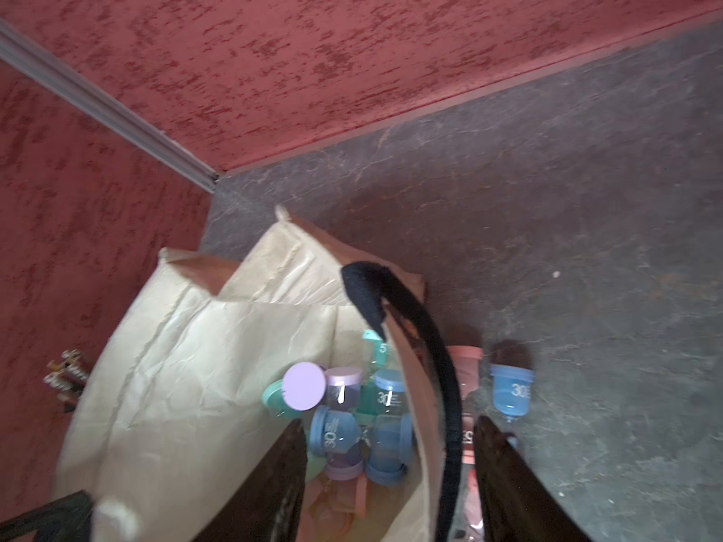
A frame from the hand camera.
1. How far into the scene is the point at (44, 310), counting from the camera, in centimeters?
It's 51.5 cm away.
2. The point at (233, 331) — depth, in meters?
I'd say 0.310 m.
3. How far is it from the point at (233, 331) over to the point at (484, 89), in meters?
It comes to 0.471 m.
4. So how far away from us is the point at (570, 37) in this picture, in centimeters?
I'd estimate 39.4 cm.
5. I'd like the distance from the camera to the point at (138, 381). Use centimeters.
It's about 27.6 cm away.
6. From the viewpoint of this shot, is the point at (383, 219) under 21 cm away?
No
